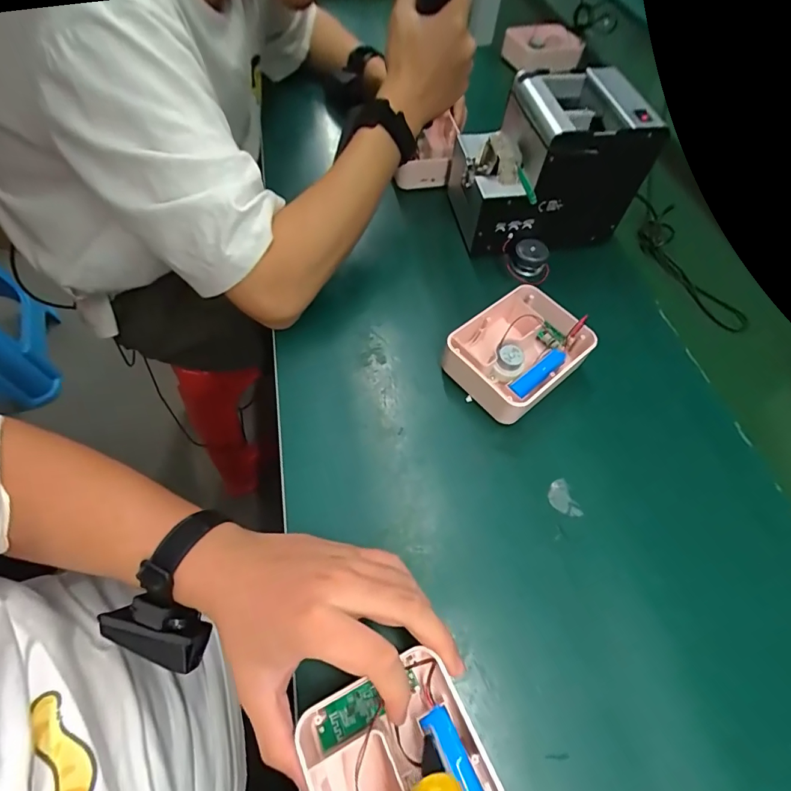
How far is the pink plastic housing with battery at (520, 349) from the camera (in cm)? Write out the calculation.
Endpoints: (470, 397), (561, 306)
Physical size ≈ 12.9 cm
Size in pixels = sqrt((561 - 470)^2 + (397 - 306)^2) = 129 px
Focal length ≈ 430 px
Distance from the camera = focal length * physical size / size in pixels = 430 * 12.9 / 129 = 43.0 cm
